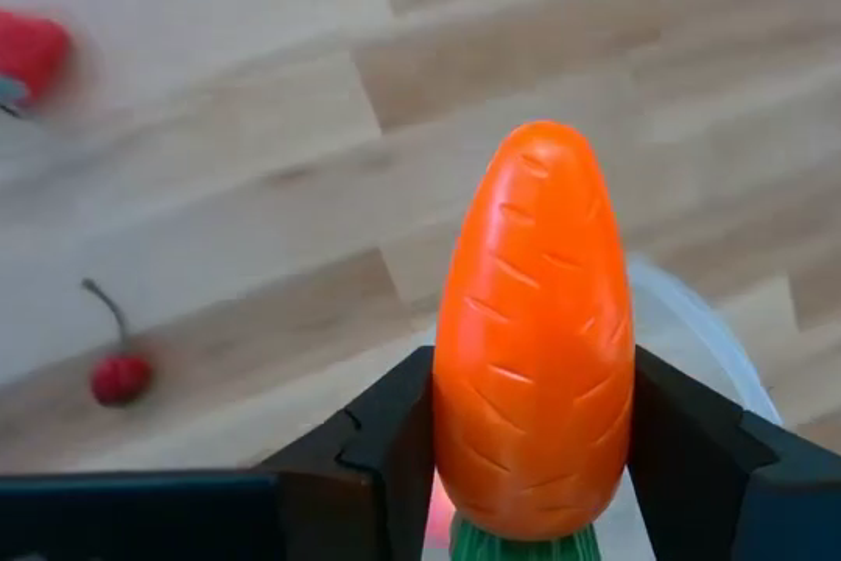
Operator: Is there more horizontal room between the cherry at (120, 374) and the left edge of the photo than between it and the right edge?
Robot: no
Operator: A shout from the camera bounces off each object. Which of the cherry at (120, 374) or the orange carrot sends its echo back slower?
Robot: the cherry
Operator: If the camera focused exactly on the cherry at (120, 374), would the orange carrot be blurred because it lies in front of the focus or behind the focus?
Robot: in front of the focus
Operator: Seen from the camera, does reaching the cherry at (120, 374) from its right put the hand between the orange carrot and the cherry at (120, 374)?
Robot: yes
